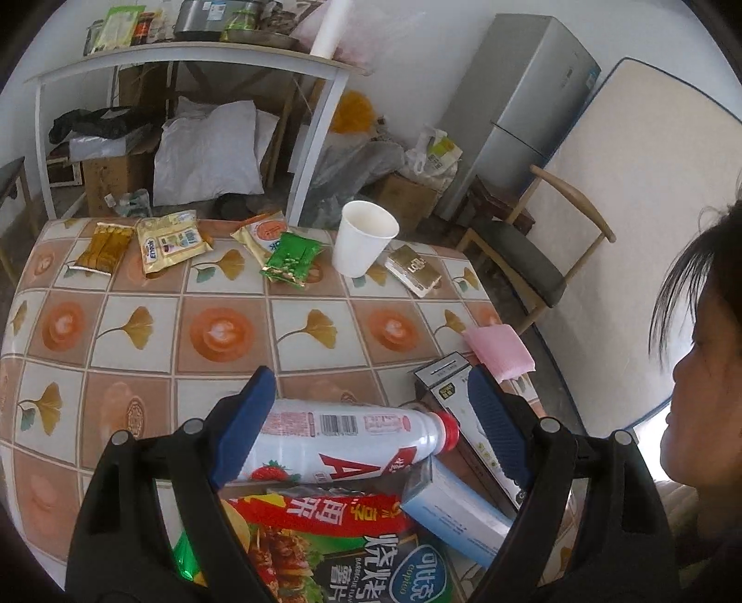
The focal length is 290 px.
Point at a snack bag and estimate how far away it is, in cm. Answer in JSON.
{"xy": [171, 239], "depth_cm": 27.5}
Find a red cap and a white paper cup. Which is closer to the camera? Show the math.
Red cap: pixel (449, 421), depth ≈ 22.9 cm
White paper cup: pixel (356, 254), depth ≈ 35.0 cm
Compare the depths: 22.9 < 35.0
Closer: red cap
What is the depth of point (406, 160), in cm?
131.3
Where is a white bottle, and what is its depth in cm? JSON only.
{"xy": [307, 442], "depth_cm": 15.9}
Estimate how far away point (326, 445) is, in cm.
16.4
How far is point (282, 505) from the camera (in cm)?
13.5
